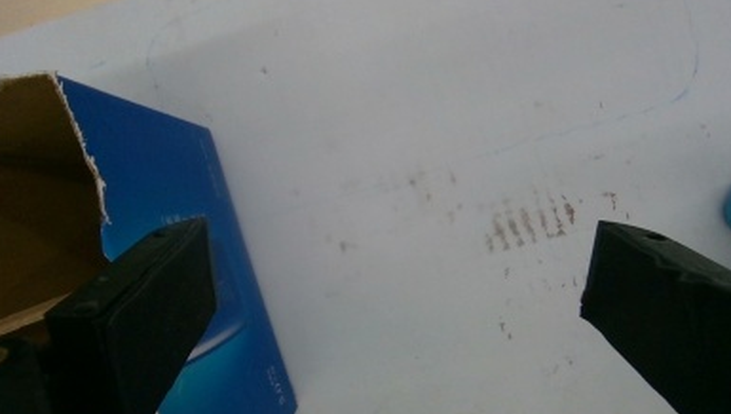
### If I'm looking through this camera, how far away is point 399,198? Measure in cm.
33.3 cm.

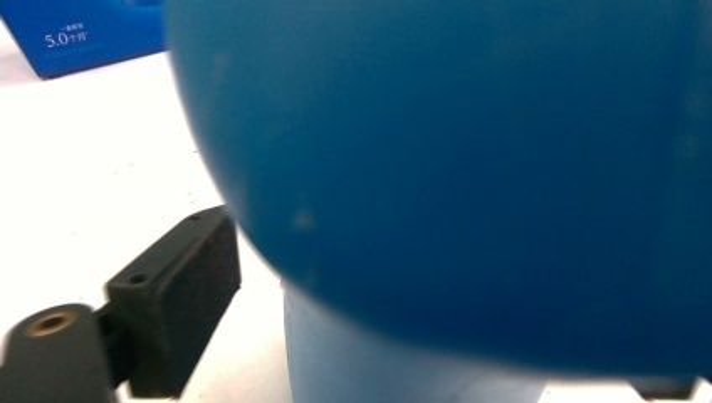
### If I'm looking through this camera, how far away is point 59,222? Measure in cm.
21.0 cm.

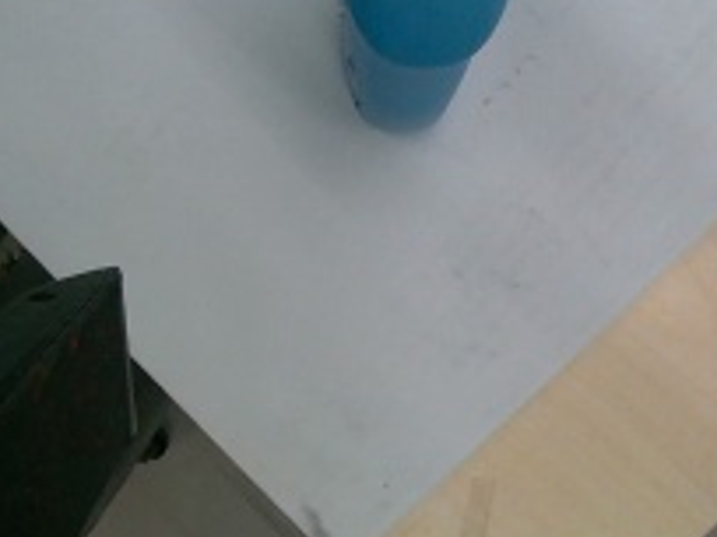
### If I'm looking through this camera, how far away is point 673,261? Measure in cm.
36.4 cm.

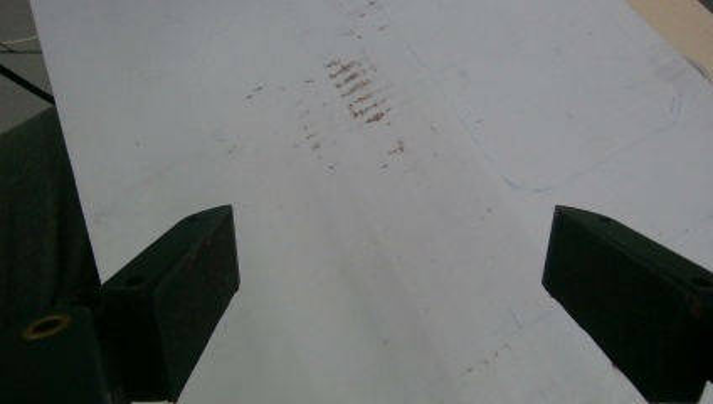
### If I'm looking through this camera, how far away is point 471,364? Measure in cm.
24.0 cm.

